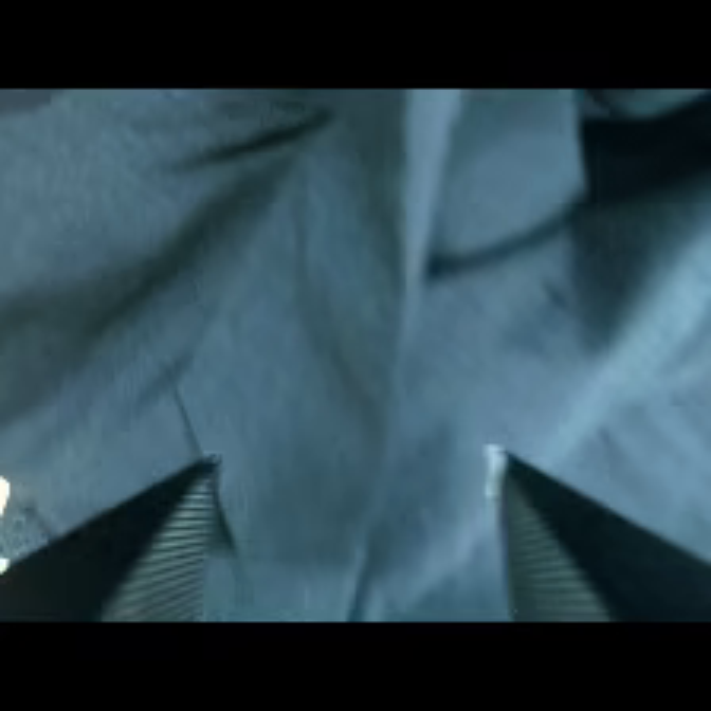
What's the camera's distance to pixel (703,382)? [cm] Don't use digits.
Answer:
Twenty-three centimetres.
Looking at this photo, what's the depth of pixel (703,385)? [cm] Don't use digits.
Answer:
Twenty-three centimetres.
